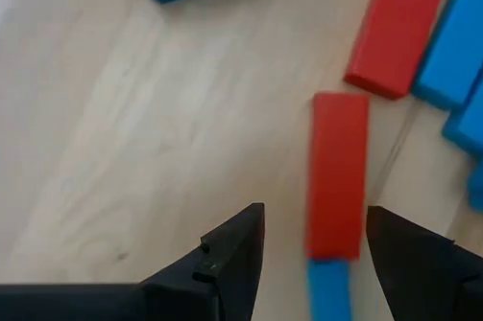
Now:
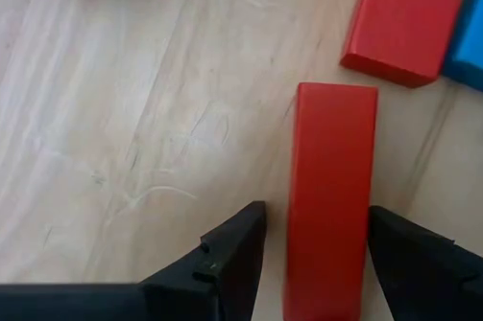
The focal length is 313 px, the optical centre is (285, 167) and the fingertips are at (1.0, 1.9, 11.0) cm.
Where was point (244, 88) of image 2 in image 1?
[274, 93]
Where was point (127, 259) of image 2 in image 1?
[175, 219]
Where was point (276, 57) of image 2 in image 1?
[297, 73]
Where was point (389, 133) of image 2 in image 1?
[373, 132]
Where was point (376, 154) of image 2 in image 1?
[367, 149]
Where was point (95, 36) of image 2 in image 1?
[172, 46]
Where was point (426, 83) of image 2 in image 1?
[400, 97]
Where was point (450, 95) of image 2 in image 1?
[416, 108]
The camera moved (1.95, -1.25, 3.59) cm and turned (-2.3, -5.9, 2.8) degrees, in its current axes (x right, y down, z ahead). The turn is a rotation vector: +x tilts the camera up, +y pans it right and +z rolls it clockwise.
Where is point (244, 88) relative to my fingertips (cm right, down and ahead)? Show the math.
Match in image 1: (274, 93)
Lens distortion: small
With the camera's turn undone = (274, 93) rotated by (2.3, 5.9, -2.8) degrees = (302, 79)
Shift in x = 302 - 244 = 58 px
Pixels from centre = 302 - 285 = 17 px
Depth = (focal length × move right - pixels from centre × move ahead) / shift = (313 × 1.95 - 17 × 3.59) / 58 = (610.35 - 61.03) / 58 = 549.32 / 58 = 9.5 cm
Right of the camera = (x - centre x) × depth / focal length = (244 - 285) × 9.5 / 313 = -1.2 cm
Down from the camera = (y - centre y) × depth / focal length = (88 - 167) × 9.5 / 313 = -2.4 cm
Offset = (right, down, depth) - fingertips = (-1.2, -2.4, 9.5) - (1.0, 1.9, 11.0) = (-2.2, -4.3, -1.5) cm
Between the fingers? no
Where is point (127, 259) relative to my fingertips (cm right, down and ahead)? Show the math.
Match in image 1: (175, 219)
Lens distortion: small
With the camera's turn undone = (175, 219) rotated by (2.3, 5.9, -2.8) degrees = (213, 209)
Shift in x = 213 - 127 = 86 px
Pixels from centre = 213 - 285 = -72 px
Depth = (focal length × move right - pixels from centre × move ahead) / shift = (313 × 1.95 - (-72) × 3.59) / 86 = (610.35 - (-258.48)) / 86 = 868.83 / 86 = 10.1 cm
Right of the camera = (x - centre x) × depth / focal length = (127 - 285) × 10.1 / 313 = -5.1 cm
Down from the camera = (y - centre y) × depth / focal length = (259 - 167) × 10.1 / 313 = 3.0 cm
Offset = (right, down, depth) - fingertips = (-5.1, 3.0, 10.1) - (1.0, 1.9, 11.0) = (-6.1, 1.1, -0.9) cm
Between the fingers? no
